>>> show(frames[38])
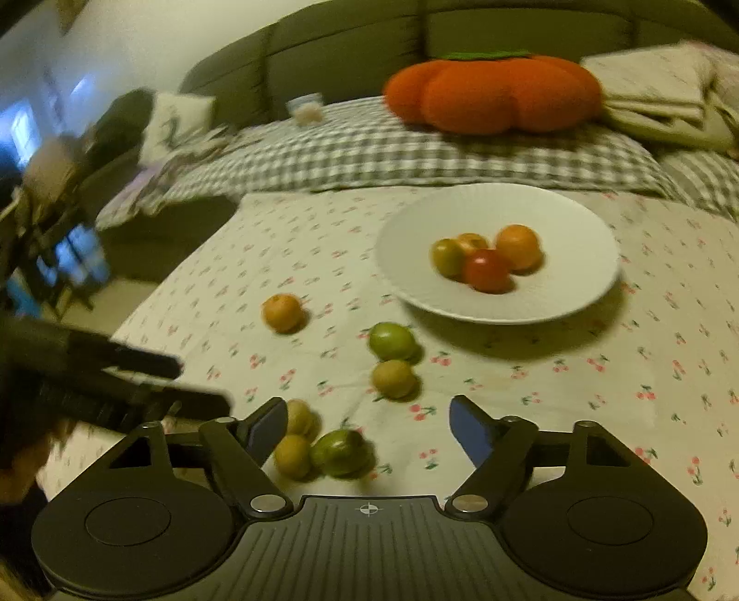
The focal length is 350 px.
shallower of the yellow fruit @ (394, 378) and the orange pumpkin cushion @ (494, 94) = The yellow fruit.
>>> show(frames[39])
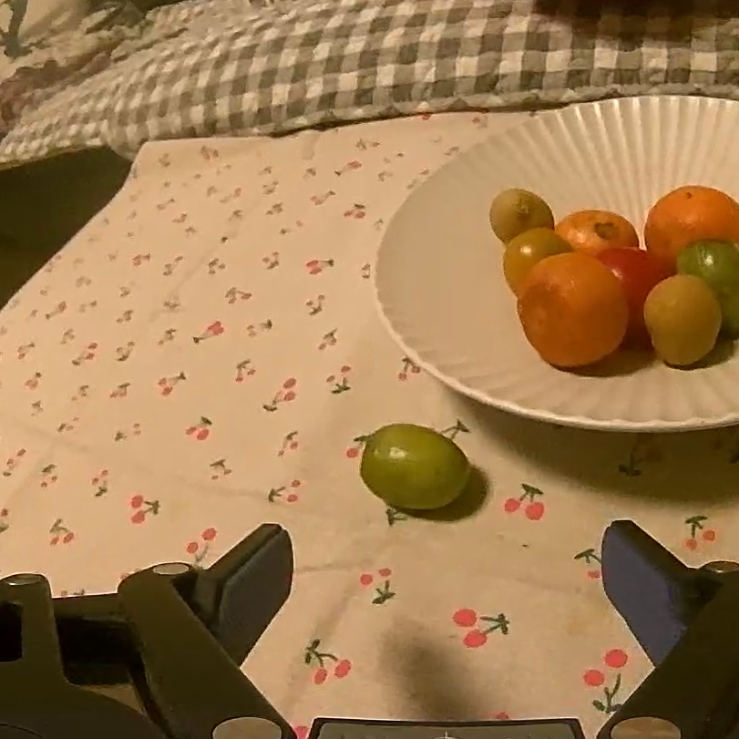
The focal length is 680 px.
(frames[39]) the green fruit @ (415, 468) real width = 3.8 cm.
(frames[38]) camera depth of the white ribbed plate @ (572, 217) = 27.8 cm.
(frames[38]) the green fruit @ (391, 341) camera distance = 24.2 cm.
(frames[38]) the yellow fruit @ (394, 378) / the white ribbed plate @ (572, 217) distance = 23.0 cm.
